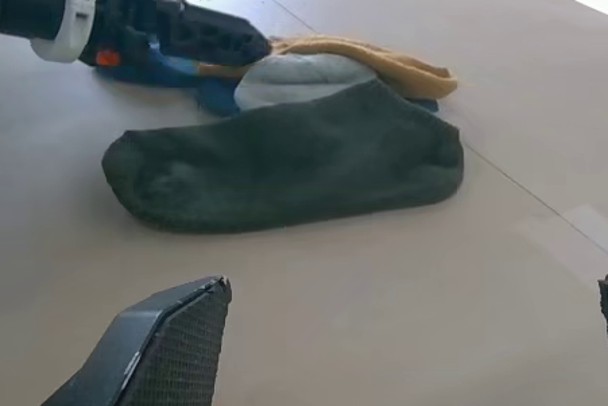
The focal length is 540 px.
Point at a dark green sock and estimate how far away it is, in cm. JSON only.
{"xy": [359, 150], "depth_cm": 27.5}
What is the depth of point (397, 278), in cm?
24.5
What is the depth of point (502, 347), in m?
0.218
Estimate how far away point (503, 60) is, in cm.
47.7
